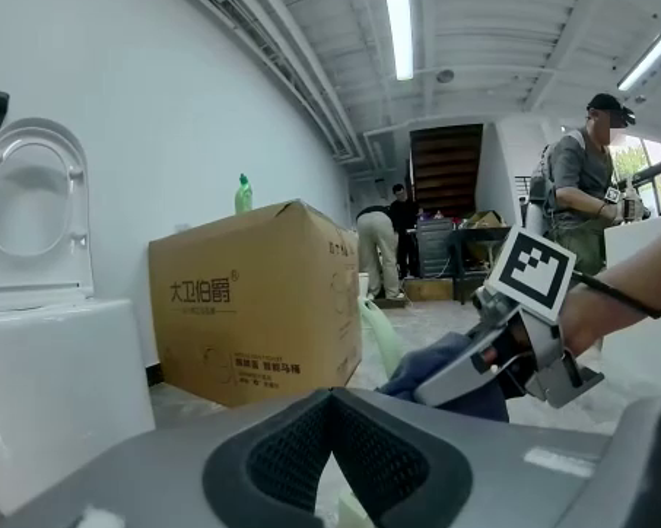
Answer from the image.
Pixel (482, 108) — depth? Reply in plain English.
It's 2.46 m away.
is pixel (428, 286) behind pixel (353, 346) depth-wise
yes
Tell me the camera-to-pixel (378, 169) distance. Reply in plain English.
The camera is 4.35 m from pixel (378, 169).
